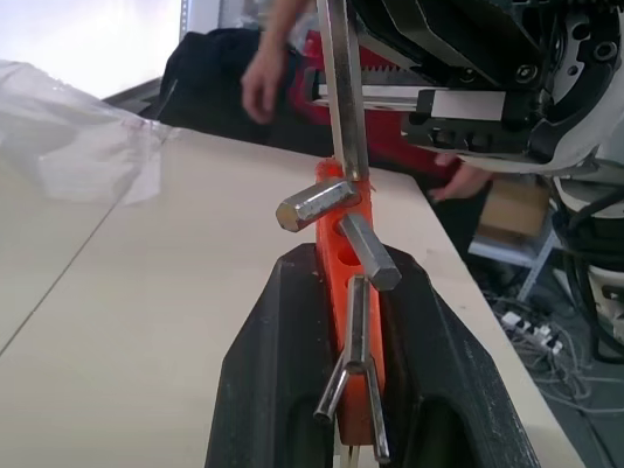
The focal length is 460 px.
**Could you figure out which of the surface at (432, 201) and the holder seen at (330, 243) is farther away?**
I'd go with the surface at (432, 201).

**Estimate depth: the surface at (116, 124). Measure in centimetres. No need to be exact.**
58 cm, roughly.

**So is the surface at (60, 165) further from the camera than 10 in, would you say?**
yes

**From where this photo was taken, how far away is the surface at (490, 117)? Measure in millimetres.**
It's roughly 107 mm from the lens.

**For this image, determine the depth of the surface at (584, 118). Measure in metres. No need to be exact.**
Somewhere near 0.12 m.

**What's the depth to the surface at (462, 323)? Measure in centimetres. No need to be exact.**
7 cm, roughly.

